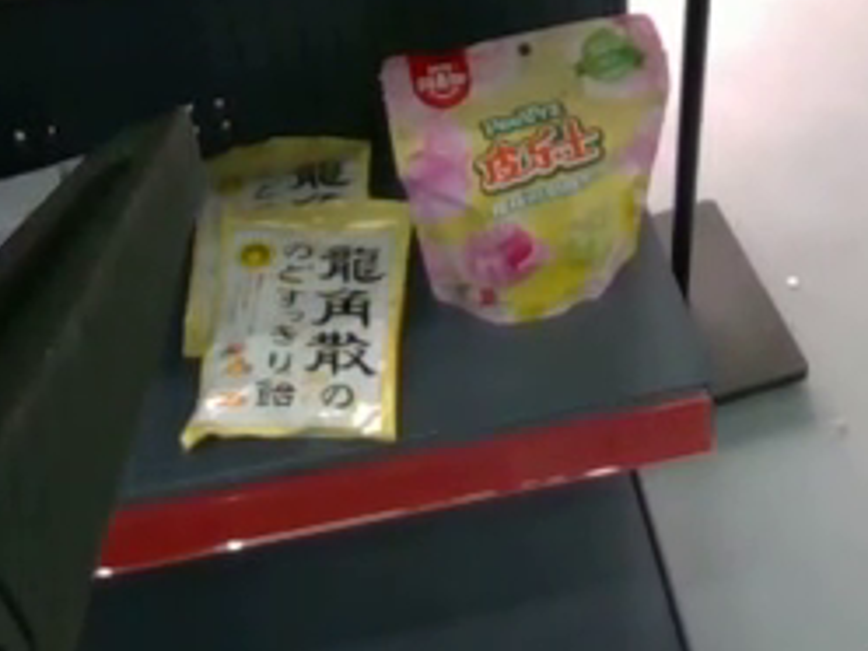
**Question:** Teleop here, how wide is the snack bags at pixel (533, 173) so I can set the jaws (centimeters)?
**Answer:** 15.7

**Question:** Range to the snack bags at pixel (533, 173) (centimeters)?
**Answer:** 71.7

